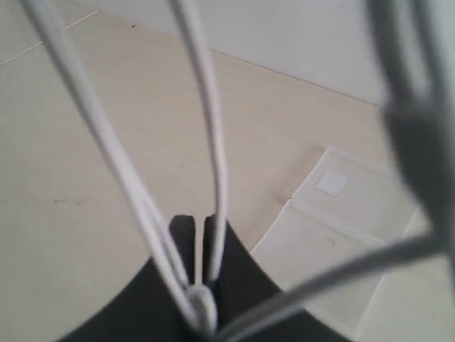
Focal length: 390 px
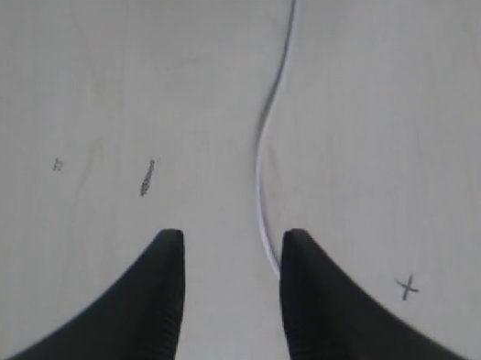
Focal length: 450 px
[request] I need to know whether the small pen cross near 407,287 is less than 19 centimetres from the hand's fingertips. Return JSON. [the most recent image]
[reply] {"result": true}
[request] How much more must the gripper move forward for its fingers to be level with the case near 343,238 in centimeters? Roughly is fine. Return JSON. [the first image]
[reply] {"result_cm": 24}
